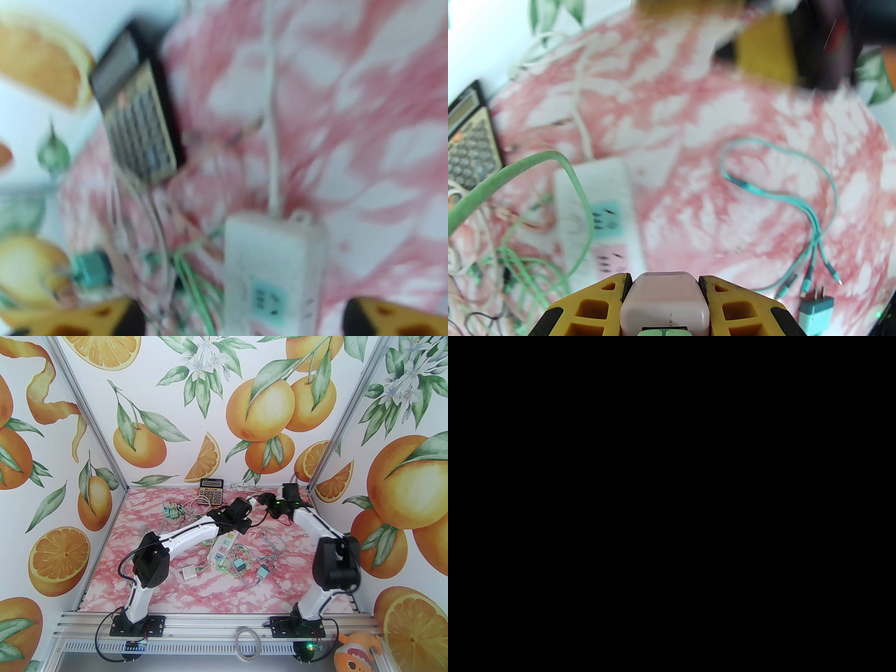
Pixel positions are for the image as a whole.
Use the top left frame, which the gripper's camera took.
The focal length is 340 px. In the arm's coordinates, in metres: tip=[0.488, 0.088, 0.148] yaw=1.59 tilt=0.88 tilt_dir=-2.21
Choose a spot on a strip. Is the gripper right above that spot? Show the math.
Strip: at (272, 313)
Spot straight below the gripper: (407, 231)
Error right in the picture ≈ -0.089 m
Error up in the picture ≈ -0.070 m
Picture right, in the arm's axes = (cos(yaw), sin(yaw)) = (cos(1.59), sin(1.59)) = (-0.019, 1.000)
Picture up, in the arm's axes = (-sin(yaw), cos(yaw)) = (-1.000, -0.019)
Move = error right × picture right + error up × picture up = -0.089 × (-0.019, 1.000) + (-0.070) × (-1.000, -0.019) = (0.072, -0.088) m
Goal = tip + move = (0.488, 0.088) + (0.072, -0.088) = (0.560, 0.000) m
Length of the move = √(0.072² + (-0.088)²) = 0.114 m
Lined up (within 0.02 m)? 0.114 ≥ 0.02, so no
